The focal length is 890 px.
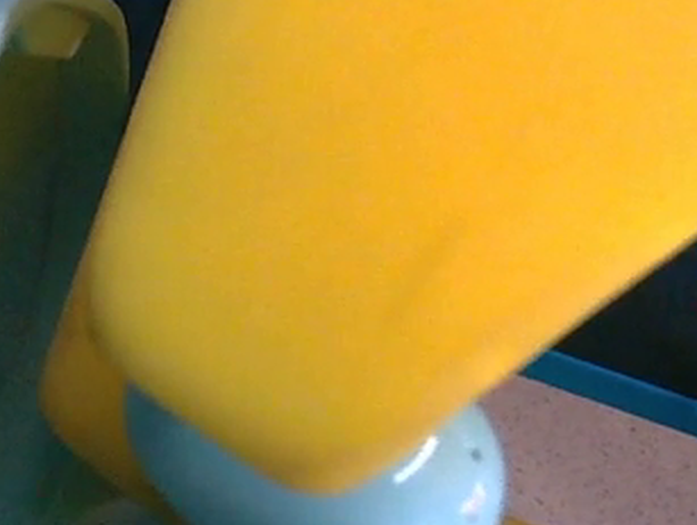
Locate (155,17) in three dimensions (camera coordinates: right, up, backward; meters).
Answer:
(-0.156, 0.198, -0.696)

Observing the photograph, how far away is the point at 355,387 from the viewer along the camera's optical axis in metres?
0.036

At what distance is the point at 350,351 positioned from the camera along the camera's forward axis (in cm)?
3.6

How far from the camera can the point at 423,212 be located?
35 mm

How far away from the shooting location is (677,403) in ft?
2.195

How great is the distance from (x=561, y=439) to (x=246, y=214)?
0.569m

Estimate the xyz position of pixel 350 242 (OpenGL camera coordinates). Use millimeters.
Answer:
(0, 1, -35)

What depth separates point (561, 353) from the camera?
69.1 centimetres

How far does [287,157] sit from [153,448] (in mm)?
16

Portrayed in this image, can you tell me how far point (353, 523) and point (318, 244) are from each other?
0.013 metres

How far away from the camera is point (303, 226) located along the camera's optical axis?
35 mm

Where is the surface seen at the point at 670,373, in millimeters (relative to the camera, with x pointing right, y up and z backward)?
(233, -81, -670)

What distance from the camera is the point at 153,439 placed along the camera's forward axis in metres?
0.041

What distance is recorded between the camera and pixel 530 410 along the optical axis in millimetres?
597

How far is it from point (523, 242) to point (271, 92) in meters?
0.011

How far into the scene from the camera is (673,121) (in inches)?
1.36
